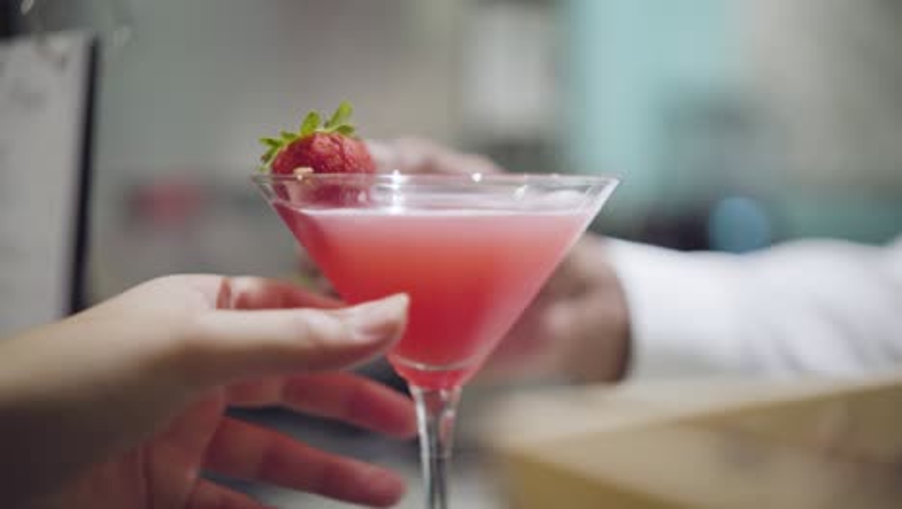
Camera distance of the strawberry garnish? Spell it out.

Three hundred sixty-three millimetres

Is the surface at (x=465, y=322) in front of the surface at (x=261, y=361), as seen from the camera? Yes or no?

No

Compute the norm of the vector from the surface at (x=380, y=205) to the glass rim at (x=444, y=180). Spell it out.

Nineteen millimetres

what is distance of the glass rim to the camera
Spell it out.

Three hundred seventy-five millimetres

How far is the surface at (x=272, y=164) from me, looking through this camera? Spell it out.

Three hundred seventy-two millimetres

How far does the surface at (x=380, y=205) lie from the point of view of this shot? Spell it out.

Three hundred seventy-four millimetres

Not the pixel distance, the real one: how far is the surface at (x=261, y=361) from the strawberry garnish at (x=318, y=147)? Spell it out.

Eighty-one millimetres

